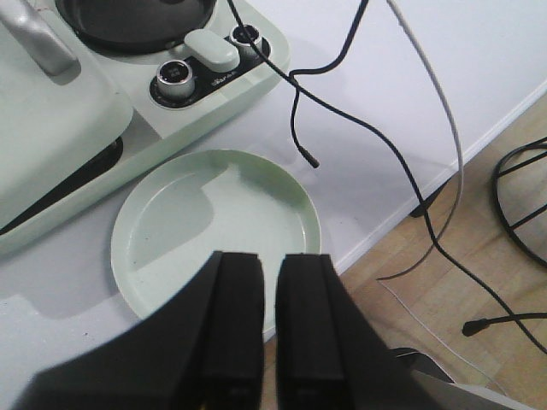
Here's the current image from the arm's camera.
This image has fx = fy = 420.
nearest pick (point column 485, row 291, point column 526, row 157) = point column 485, row 291
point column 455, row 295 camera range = 120.1 centimetres
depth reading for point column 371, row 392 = 6.6 centimetres
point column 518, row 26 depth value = 56.9 centimetres
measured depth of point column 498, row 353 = 113.2 centimetres
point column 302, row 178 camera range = 43.2 centimetres
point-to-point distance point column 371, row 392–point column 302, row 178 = 36.8 centimetres
